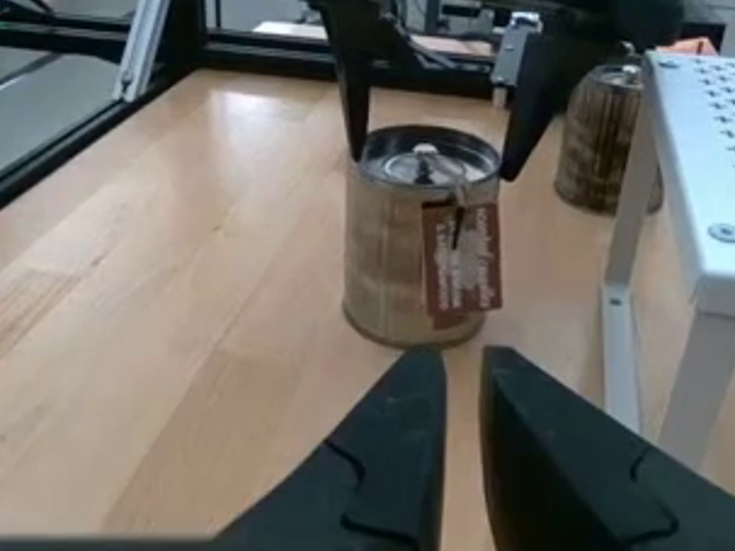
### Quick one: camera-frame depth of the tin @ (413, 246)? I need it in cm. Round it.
37 cm

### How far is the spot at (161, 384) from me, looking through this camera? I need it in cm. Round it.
37 cm

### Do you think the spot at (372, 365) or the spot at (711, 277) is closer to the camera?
The spot at (711, 277)

